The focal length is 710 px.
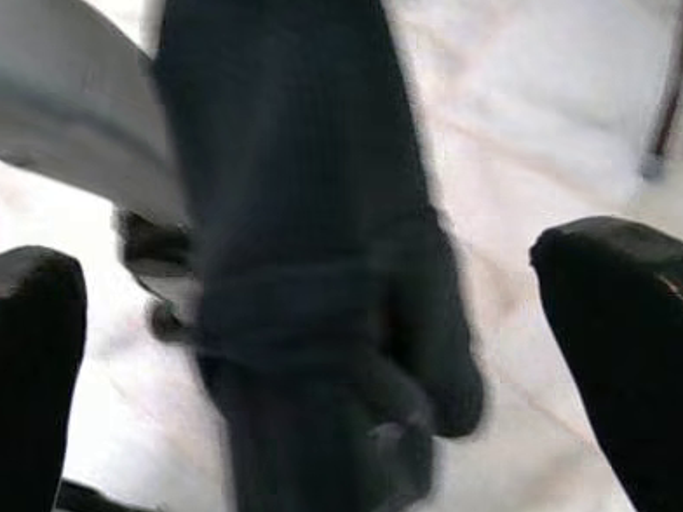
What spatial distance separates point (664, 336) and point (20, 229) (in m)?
0.941

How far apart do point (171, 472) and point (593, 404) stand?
754mm

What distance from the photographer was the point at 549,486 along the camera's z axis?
29.76 inches

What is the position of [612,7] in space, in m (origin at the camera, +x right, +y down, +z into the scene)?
(0.357, -0.329, 0.986)

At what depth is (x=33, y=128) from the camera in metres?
0.326

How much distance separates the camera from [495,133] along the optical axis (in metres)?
0.930

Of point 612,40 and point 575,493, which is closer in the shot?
point 575,493

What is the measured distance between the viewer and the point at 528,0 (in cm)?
99.7

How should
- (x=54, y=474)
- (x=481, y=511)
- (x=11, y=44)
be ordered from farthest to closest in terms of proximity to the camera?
(x=481, y=511) > (x=11, y=44) > (x=54, y=474)

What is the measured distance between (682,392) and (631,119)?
938 mm

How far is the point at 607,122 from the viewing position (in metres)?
0.931

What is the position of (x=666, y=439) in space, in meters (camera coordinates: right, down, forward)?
(0.034, 0.020, 0.077)

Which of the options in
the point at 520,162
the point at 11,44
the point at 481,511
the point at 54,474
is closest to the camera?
the point at 54,474

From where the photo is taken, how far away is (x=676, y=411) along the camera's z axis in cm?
7.5

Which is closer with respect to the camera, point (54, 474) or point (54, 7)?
point (54, 474)

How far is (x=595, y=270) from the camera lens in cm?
9.0

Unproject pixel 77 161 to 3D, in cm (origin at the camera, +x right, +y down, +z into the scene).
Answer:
(-13.7, -4.9, 35.6)

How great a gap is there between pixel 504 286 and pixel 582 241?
0.783m

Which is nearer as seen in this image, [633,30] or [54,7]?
[54,7]

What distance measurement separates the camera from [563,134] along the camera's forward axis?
0.927m

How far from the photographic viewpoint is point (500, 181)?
908 millimetres

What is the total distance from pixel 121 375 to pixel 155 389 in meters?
0.047

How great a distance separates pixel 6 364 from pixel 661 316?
0.225 feet
